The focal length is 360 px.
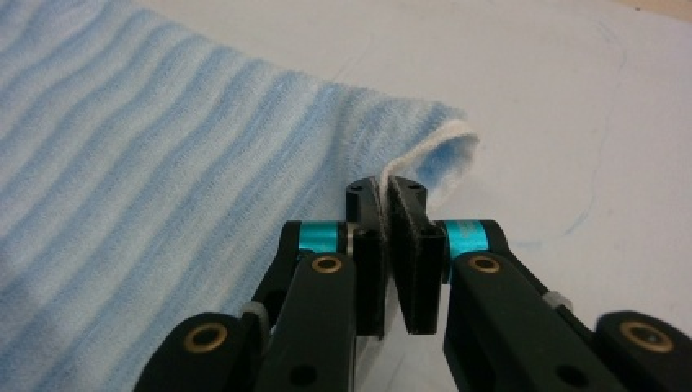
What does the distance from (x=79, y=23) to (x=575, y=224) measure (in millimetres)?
296

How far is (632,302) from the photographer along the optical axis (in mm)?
127

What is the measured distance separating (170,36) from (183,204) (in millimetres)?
125

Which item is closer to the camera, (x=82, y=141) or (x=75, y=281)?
(x=75, y=281)

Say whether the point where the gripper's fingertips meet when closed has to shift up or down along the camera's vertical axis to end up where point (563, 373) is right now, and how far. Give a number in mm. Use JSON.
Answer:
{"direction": "down", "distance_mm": 17}

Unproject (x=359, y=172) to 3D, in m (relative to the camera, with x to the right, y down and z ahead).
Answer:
(0.005, -0.008, 0.122)

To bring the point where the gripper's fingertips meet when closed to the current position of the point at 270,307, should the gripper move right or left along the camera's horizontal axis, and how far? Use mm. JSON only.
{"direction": "left", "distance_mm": 23}

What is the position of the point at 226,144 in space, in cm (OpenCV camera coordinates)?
(-4.9, -2.1, 14.4)

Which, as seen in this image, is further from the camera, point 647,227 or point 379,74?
point 379,74

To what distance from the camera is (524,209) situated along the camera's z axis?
0.148 meters

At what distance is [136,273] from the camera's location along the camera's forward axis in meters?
0.134

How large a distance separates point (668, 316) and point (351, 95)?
147 mm

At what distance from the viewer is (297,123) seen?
151 millimetres

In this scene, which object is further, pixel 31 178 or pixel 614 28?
pixel 614 28

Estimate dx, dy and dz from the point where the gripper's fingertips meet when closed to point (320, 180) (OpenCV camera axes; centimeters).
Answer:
(-1.8, -1.2, 1.5)

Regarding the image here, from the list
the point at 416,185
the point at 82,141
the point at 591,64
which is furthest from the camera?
the point at 591,64

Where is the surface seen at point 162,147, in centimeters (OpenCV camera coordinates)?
(-8.6, -2.2, 16.6)

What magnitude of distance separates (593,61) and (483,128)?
0.287 feet

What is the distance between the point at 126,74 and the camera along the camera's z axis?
0.638 feet

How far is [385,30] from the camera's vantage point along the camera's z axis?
21.4 cm

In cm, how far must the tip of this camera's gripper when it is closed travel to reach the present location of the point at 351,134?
3.9

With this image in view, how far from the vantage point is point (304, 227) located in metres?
0.081

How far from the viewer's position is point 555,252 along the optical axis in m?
0.138

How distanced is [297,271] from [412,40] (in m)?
0.183

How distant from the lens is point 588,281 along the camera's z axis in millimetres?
131

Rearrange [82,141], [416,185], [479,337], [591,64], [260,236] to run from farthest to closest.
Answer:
[591,64], [82,141], [260,236], [416,185], [479,337]

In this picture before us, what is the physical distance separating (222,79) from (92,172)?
0.073 metres
